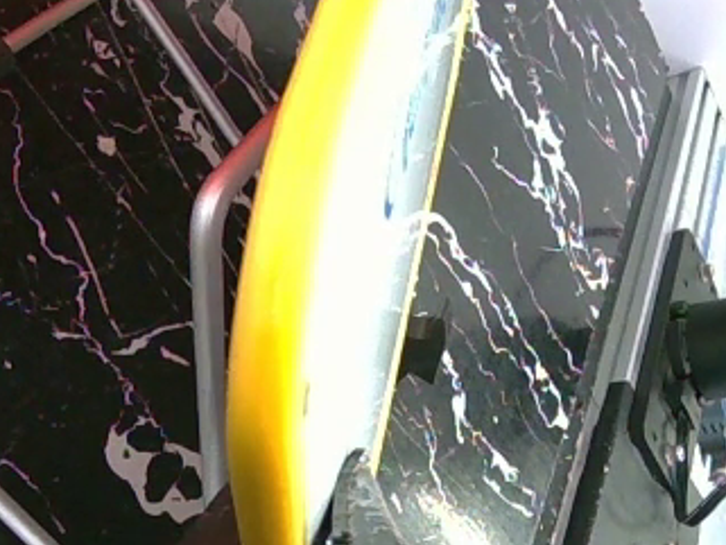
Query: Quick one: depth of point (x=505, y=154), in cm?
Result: Approximately 46.2 centimeters
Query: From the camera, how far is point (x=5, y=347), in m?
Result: Approximately 0.217 meters
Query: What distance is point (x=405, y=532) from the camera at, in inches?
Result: Approximately 12.8 inches
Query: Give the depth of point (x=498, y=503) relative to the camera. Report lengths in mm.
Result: Approximately 383 millimeters
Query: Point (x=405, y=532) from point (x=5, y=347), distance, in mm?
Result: Approximately 171 millimeters
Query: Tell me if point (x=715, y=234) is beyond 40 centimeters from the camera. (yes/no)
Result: Yes
